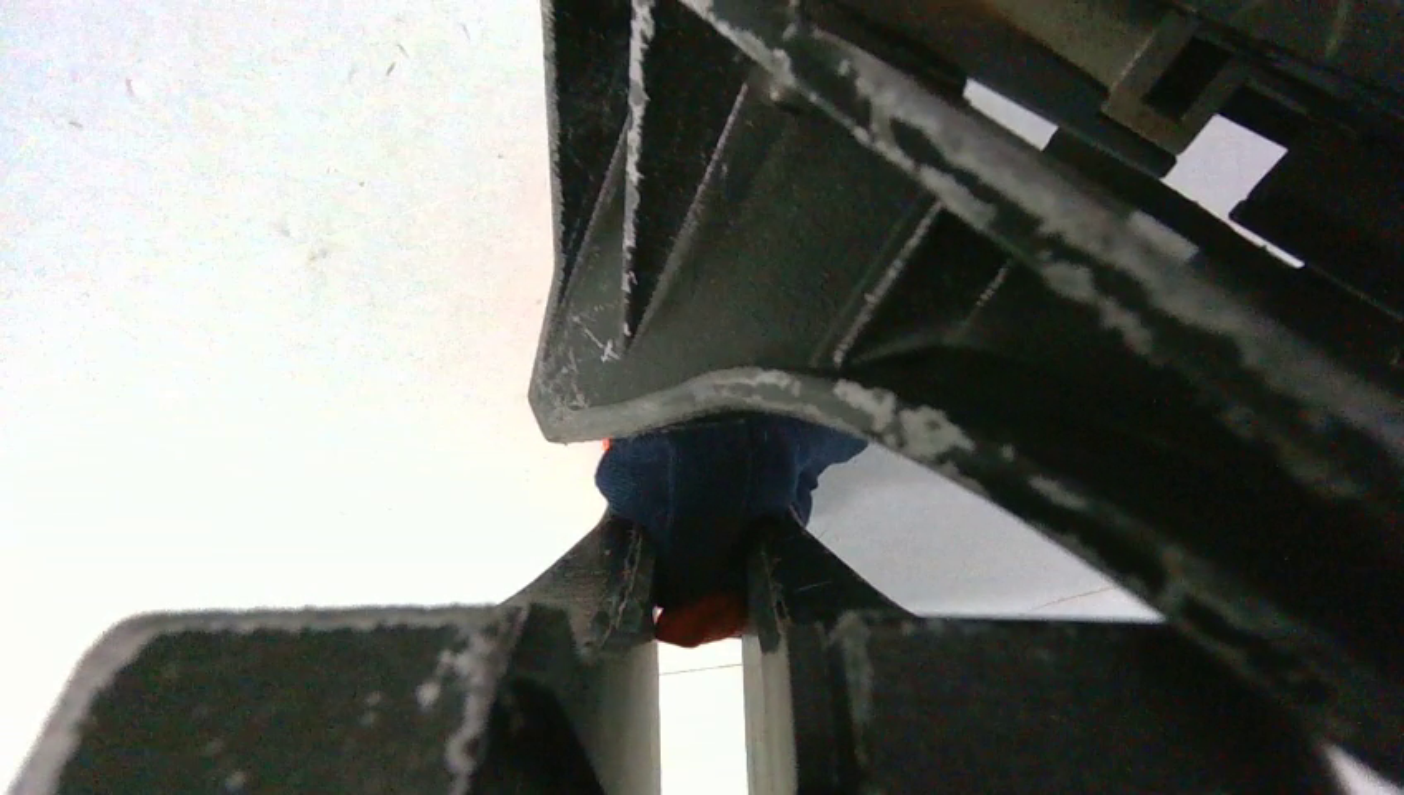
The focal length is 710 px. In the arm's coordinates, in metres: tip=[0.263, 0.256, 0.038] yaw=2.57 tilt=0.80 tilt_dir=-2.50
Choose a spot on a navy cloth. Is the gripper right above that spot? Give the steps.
Navy cloth: at (694, 479)
Going straight down, the gripper lands at: (671, 457)
Gap right in the picture ≈ -0.015 m, after correcting for the viewing angle (in raw pixels, the point is right of the landing spot)
Gap up in the picture ≈ 0.012 m, after correcting for the viewing angle (in raw pixels, the point is below the landing spot)
Picture right, in the arm's axes = (cos(yaw), sin(yaw)) = (cos(2.57), sin(2.57)) = (-0.841, 0.541)
Picture up, in the arm's axes = (-sin(yaw), cos(yaw)) = (-0.541, -0.841)
Move = gap right × picture right + gap up × picture up = -0.015 × (-0.841, 0.541) + 0.012 × (-0.541, -0.841) = (0.006, -0.018) m
New position = tip + move = (0.263, 0.256) + (0.006, -0.018) = (0.269, 0.238) m
Length of the move = √(0.006² + (-0.018)²) = 0.019 m
Lined up (within 0.02 m)? 0.019 < 0.02, so yes
